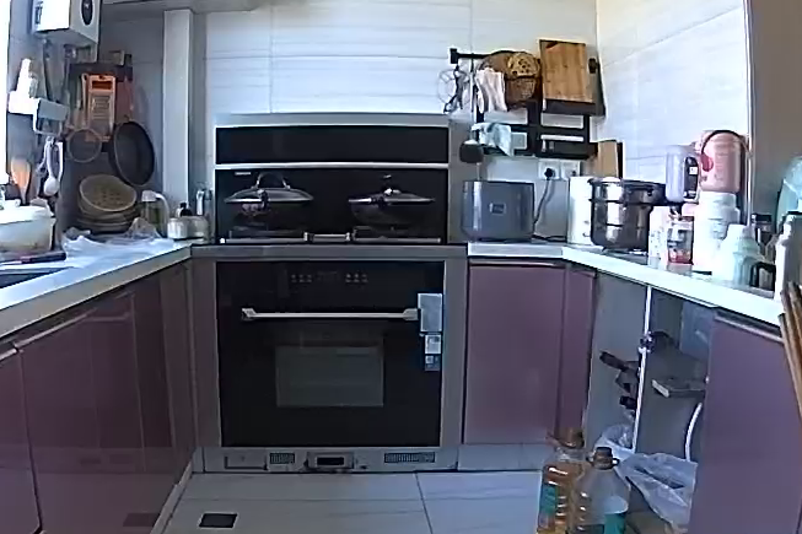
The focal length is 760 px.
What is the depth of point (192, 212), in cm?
279.3
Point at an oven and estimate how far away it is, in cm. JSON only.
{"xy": [333, 367], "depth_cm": 253.7}
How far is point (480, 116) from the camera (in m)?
2.84
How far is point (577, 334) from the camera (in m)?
2.50
